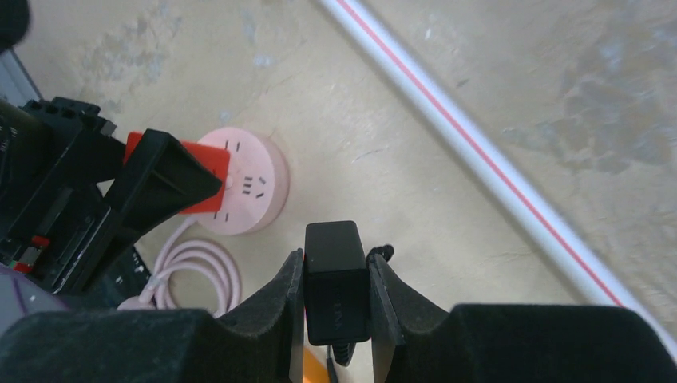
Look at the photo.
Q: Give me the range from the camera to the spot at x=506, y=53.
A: 11.0 in
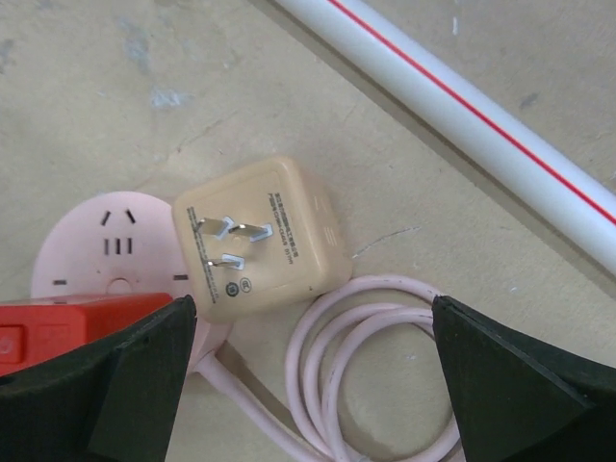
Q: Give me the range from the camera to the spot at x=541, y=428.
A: 2.9 in
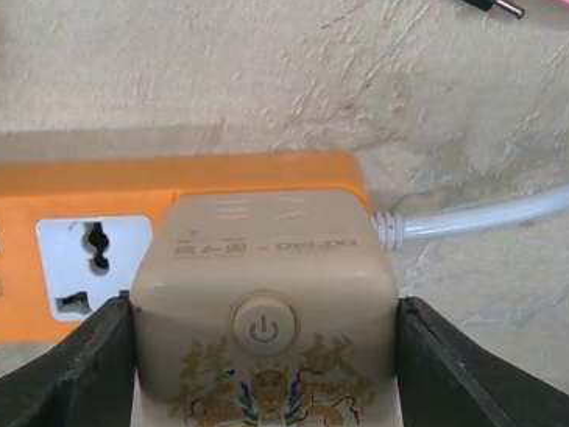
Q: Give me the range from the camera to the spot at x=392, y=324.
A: 5.5 in
